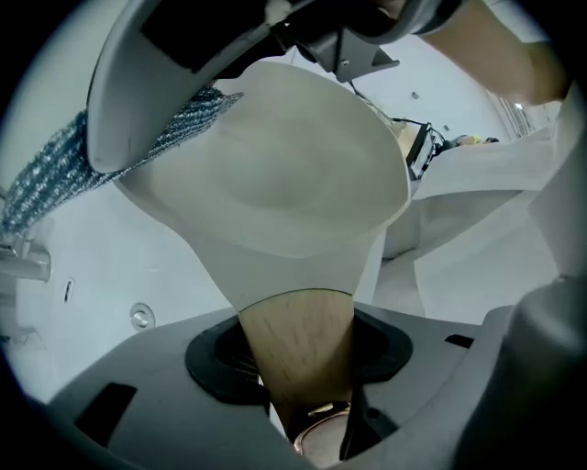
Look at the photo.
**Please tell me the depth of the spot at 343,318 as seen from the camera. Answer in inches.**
approx. 2.6 in

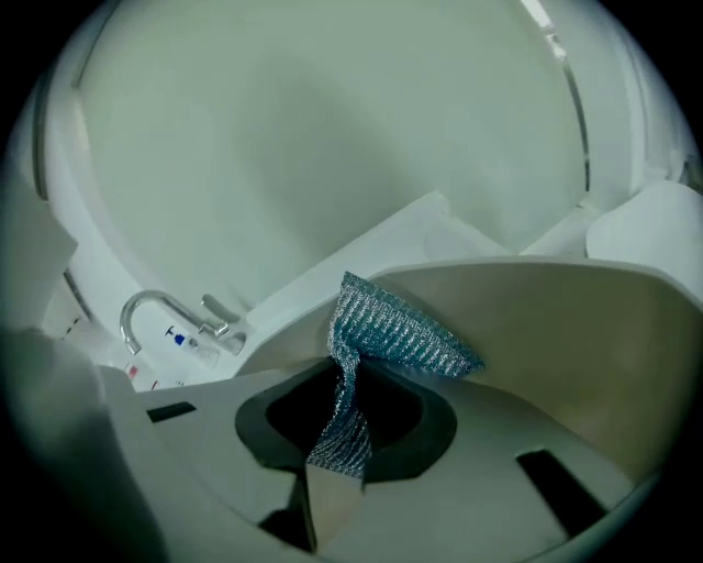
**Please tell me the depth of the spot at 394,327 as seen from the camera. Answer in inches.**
approx. 4.3 in

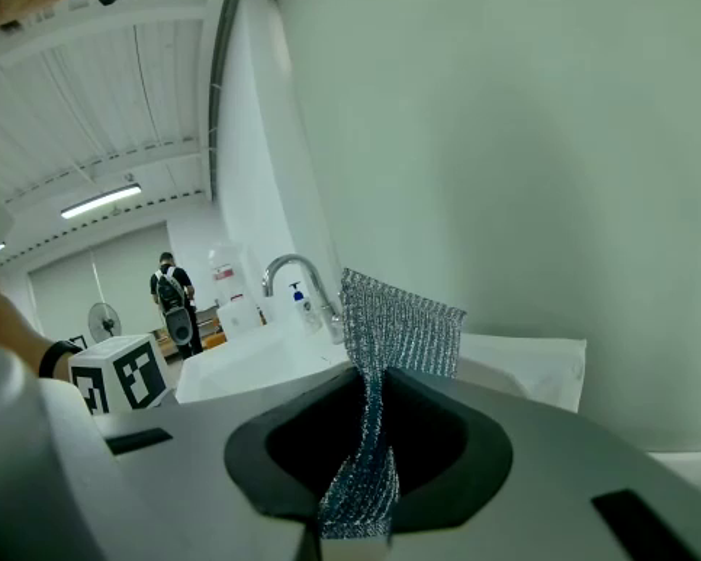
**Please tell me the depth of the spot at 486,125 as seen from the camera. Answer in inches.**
approx. 11.0 in

